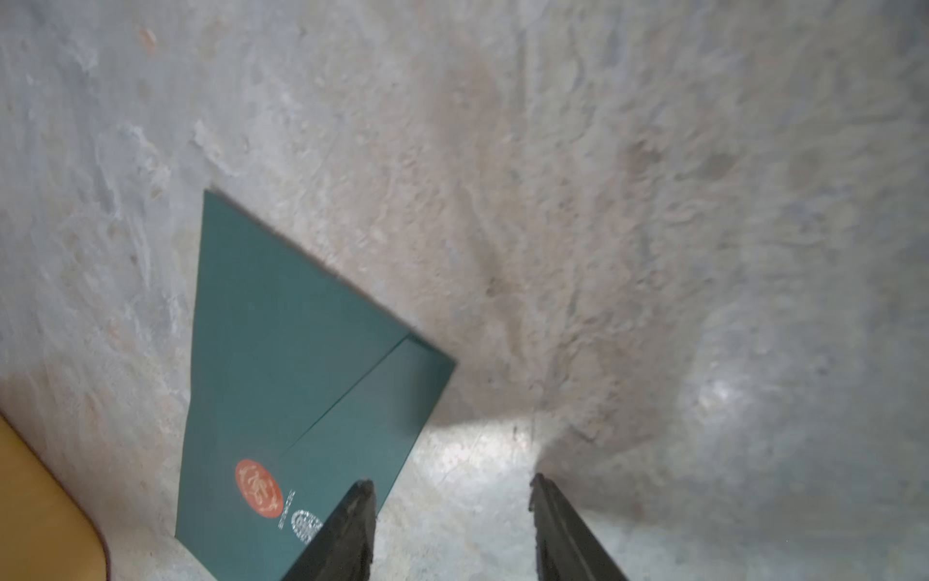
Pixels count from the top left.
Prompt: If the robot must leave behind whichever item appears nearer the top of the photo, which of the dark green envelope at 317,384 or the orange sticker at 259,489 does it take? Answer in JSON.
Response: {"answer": "the orange sticker"}

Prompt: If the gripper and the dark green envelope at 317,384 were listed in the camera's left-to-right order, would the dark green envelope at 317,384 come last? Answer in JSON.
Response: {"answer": "no"}

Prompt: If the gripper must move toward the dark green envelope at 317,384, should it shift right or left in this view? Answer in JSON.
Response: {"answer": "left"}

